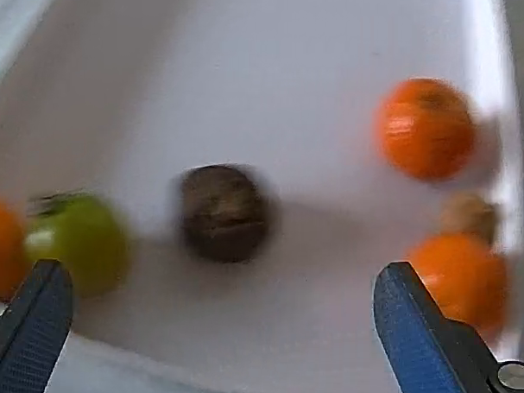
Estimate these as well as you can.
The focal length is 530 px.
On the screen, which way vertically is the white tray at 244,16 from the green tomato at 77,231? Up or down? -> Up
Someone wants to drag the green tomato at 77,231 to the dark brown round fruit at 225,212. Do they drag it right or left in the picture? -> Right
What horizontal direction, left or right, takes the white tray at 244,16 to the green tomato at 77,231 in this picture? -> Left
